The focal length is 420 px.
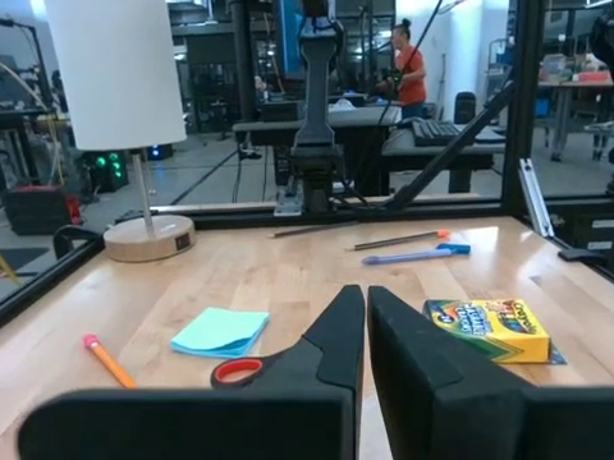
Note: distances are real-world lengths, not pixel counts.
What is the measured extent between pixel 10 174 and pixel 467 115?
13.292ft

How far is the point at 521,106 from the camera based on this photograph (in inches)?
26.82

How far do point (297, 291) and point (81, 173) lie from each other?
14.386ft

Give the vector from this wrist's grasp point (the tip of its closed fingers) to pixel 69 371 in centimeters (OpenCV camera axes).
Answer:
(-23.7, 11.2, 28.5)

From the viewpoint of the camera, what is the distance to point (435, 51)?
14.839ft

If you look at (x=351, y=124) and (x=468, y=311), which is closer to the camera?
(x=468, y=311)

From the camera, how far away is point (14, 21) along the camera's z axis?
439.8 centimetres

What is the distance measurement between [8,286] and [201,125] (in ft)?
8.967

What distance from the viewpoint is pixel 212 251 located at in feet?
2.191

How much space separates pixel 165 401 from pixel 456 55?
5.169m

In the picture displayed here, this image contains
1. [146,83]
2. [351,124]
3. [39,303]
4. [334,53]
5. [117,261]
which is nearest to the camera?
[39,303]

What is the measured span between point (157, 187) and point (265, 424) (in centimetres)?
447.7

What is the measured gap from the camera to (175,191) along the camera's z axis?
13.164 ft

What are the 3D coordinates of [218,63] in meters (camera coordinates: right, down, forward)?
(-0.930, -1.759, 4.421)

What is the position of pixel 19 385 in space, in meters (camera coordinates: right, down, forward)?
(-0.256, 0.139, 0.379)

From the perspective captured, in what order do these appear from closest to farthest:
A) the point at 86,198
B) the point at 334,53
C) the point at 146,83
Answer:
the point at 146,83
the point at 334,53
the point at 86,198

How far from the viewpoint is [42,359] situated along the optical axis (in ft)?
1.361

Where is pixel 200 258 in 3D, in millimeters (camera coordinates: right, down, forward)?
(-162, 44, 641)

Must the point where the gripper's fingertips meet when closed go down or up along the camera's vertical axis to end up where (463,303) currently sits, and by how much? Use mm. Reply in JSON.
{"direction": "down", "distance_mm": 55}

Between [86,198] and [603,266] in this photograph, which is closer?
[603,266]

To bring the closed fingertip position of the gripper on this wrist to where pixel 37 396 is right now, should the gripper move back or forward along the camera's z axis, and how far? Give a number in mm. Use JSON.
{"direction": "forward", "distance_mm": 255}

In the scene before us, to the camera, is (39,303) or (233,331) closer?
(233,331)

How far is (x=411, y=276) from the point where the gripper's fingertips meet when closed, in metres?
0.449

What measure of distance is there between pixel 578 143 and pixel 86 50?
21.205 ft

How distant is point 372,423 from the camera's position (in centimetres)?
30.7

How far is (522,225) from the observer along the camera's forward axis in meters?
0.696

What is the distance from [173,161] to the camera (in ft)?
17.035
